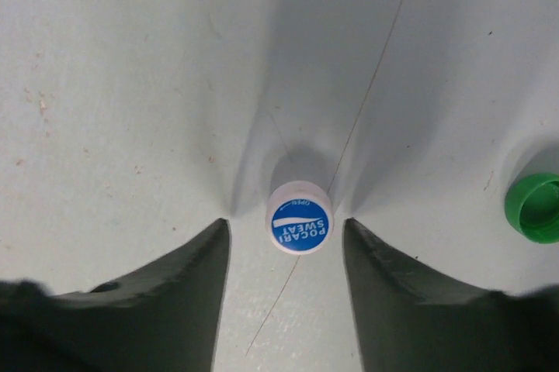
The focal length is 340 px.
The green cap at pixel (548, 199) — how far ahead of the fingertips along the approach axis?
Approx. 0.9 cm.
How far laterally do the gripper fingers have to travel to be aligned with the green cap at pixel (548, 199)?
11.9 cm right or so.
How much do the fingers need to go left or right to get in line with the white cap at pixel (299, 207)?
For the white cap at pixel (299, 207): 0.6 cm right.
